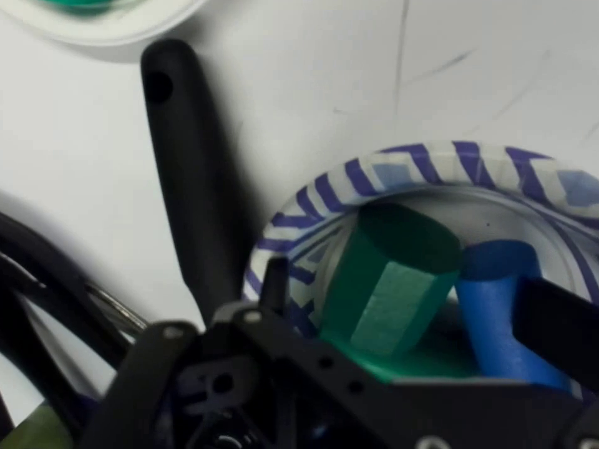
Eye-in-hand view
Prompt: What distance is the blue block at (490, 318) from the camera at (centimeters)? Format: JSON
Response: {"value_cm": 14.5}

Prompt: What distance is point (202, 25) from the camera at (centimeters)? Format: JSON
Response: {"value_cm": 17.4}

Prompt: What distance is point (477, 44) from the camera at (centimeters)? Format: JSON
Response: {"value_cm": 14.9}

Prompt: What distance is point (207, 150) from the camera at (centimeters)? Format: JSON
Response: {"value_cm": 17.1}

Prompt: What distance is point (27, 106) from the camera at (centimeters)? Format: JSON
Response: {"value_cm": 21.6}

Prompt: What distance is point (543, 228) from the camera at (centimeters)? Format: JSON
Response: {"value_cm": 15.5}

